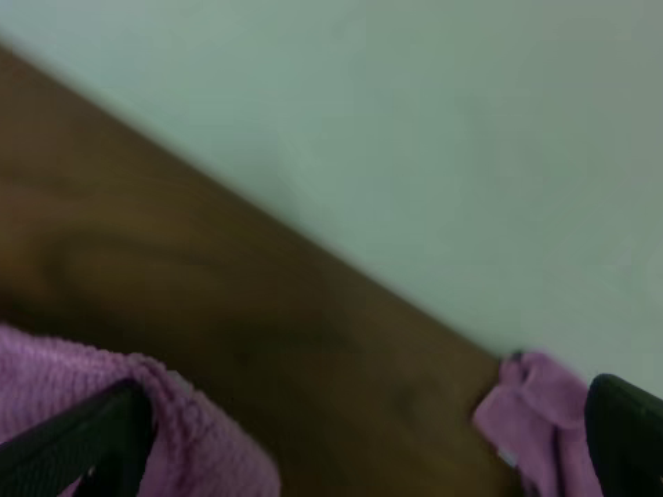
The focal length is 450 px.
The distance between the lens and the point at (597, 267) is 342 mm.
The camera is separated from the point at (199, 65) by 285 mm.
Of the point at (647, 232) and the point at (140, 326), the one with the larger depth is the point at (647, 232).
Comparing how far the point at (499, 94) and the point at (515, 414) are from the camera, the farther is the point at (515, 414).
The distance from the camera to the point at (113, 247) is 263 mm.
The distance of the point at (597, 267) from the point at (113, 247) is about 345 mm.
